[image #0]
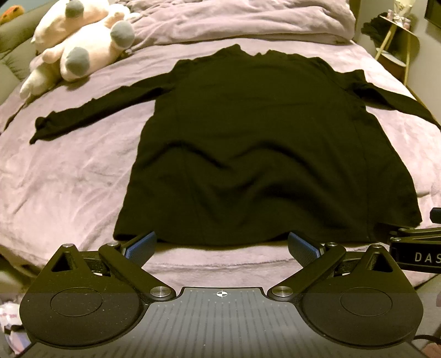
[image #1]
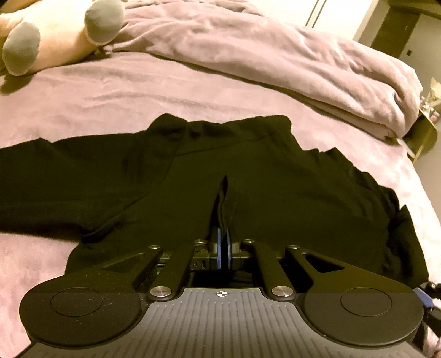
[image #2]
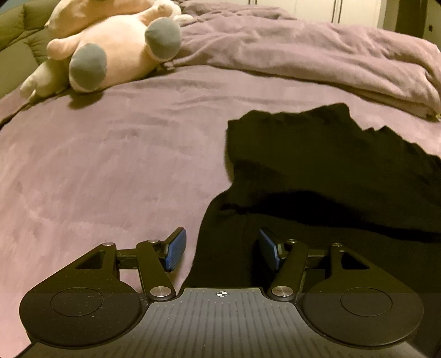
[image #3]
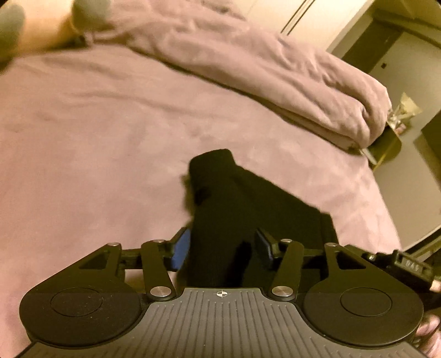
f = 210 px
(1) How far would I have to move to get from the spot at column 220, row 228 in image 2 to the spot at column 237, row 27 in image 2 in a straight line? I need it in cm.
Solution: 58
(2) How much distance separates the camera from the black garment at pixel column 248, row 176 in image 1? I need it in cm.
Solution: 21
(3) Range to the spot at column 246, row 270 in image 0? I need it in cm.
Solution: 22
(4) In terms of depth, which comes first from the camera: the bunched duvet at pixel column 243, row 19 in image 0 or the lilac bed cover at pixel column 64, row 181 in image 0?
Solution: lilac bed cover
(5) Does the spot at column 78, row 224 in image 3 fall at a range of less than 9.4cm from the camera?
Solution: no
